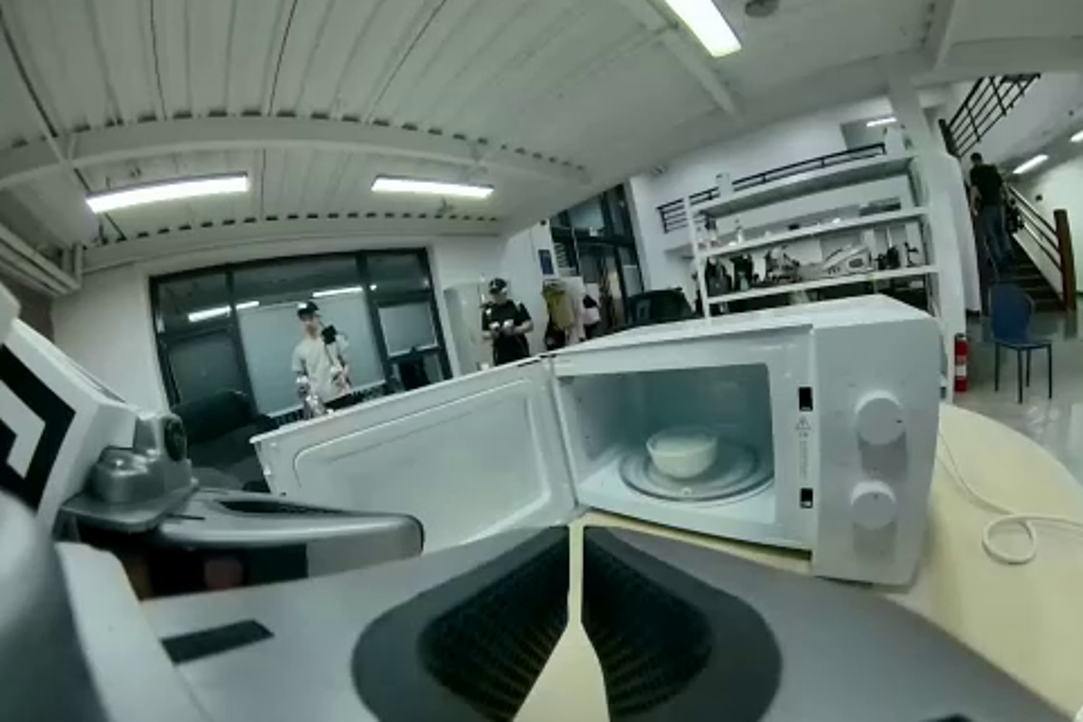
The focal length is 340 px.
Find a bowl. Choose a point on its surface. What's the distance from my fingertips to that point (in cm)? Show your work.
Where the fingertips would meet: pixel (559, 522), depth ≈ 10.7 cm
Bowl: pixel (681, 455), depth ≈ 44.3 cm
Ahead = object depth - fingertip depth = 44.3 - 10.7 = 33.6 cm
Right of the fingertips ≈ 14.4 cm
Down from the fingertips ≈ 7.3 cm
Total distance = √(ahead² + right² + down²) = √(33.6² + 14.4² + 7.3²) = 37.3 cm
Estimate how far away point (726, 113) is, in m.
2.77
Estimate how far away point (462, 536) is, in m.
0.39
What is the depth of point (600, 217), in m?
5.65
